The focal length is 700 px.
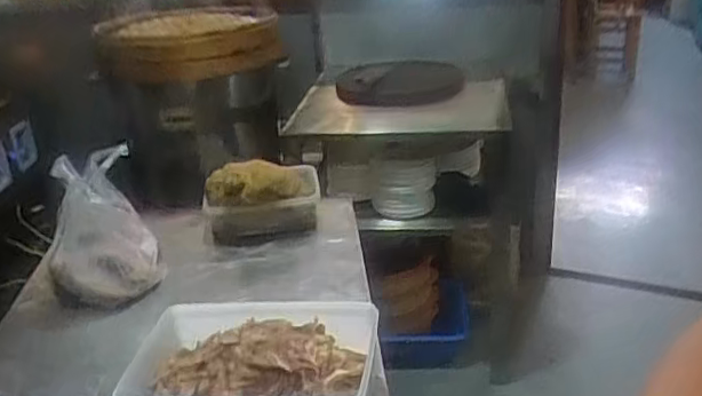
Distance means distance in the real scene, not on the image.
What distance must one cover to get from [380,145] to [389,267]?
39.5 cm

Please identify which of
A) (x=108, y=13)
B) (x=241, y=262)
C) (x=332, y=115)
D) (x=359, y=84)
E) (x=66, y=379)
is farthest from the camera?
(x=359, y=84)

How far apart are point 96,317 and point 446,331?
1.73 m

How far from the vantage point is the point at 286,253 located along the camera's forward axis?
4.372 feet

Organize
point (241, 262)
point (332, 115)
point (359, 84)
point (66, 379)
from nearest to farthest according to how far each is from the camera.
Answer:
point (66, 379) < point (241, 262) < point (332, 115) < point (359, 84)

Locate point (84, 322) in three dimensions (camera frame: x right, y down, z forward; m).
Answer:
(-0.440, 0.204, 1.152)

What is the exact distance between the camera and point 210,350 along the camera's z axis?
844mm

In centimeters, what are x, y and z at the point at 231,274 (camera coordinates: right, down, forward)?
(-21.6, 13.8, 126.7)

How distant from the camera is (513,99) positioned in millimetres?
2359

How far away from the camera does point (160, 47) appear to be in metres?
1.85

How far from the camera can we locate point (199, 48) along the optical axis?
75.00 inches

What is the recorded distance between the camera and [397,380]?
2.17m

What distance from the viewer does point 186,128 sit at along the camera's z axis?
2.10 m

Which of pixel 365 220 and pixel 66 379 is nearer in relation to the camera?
pixel 66 379

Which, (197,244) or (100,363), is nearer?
(100,363)

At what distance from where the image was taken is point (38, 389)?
99.2 cm

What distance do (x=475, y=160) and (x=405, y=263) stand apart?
0.41m

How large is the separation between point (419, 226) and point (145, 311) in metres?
1.14

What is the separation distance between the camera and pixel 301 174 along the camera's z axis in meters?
1.44

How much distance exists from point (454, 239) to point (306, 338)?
1.61m

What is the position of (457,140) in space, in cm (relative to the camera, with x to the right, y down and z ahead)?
(33.8, -18.2, 221.1)

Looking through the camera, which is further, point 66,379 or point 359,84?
point 359,84

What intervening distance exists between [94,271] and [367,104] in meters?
1.31
